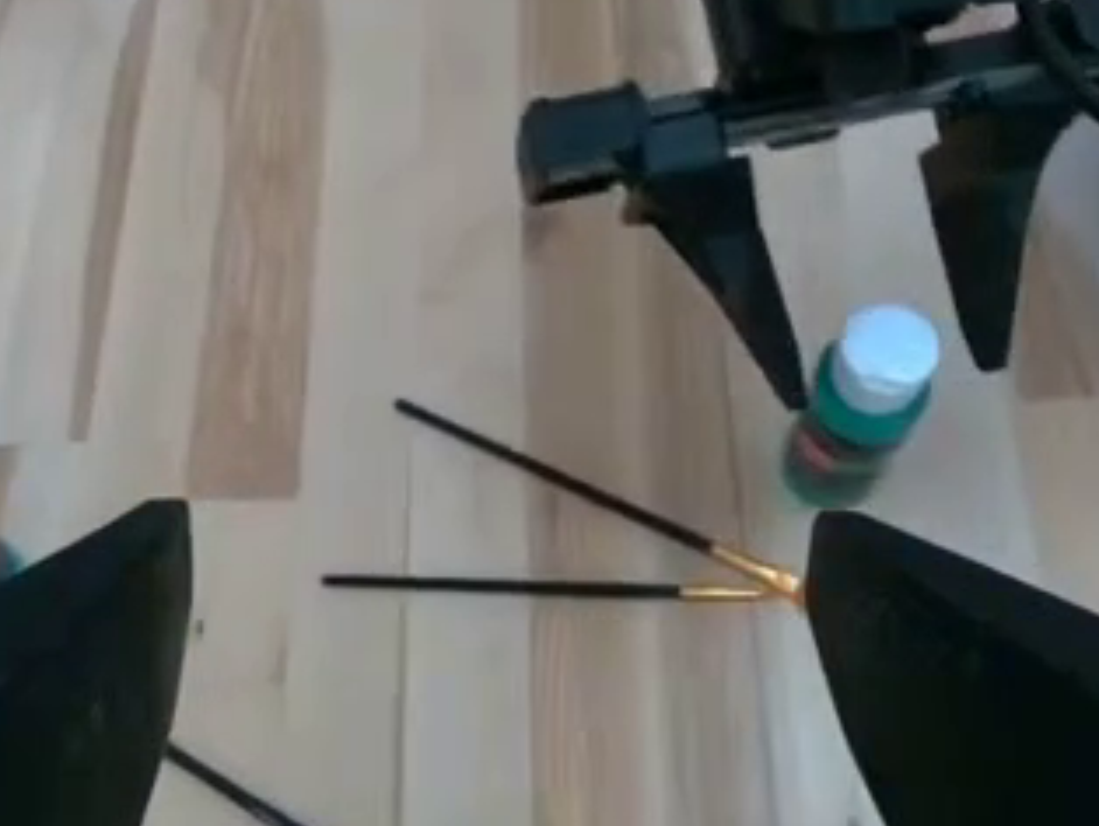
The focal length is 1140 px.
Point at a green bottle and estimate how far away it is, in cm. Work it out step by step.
Position in the image: (876, 365)
Opposite edges: (814, 388), (912, 427)
Apparent size = sqrt((912 - 814)^2 + (427 - 388)^2) = 105 px
Actual size: about 3.0 cm
Depth = focal length * actual size / apparent size = 1140 * 3.0 / 105 = 32.6 cm
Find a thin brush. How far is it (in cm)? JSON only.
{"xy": [775, 579], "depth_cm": 39.6}
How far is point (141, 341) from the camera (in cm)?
48.0
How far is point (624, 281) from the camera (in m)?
0.457
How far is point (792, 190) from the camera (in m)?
0.464
